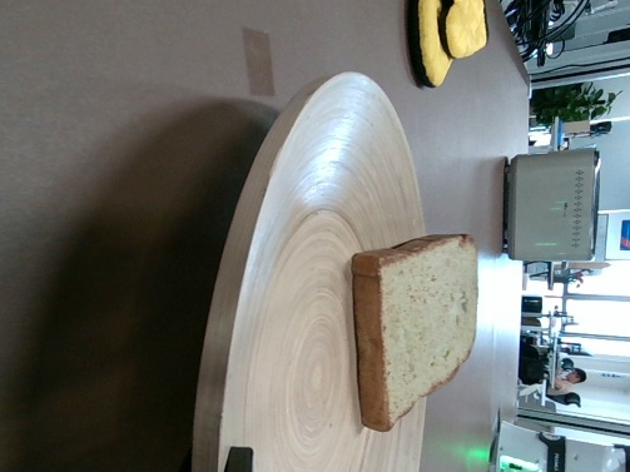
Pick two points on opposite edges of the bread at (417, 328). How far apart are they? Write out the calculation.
Physical size ~ 10.7 cm
Endpoints: (412, 240), (421, 396)
Size in pixels = sqrt((421 - 412)**2 + (396 - 240)**2) = 156 px
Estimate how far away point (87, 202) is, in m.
0.151
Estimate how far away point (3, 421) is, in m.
0.131
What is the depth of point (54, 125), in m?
0.140
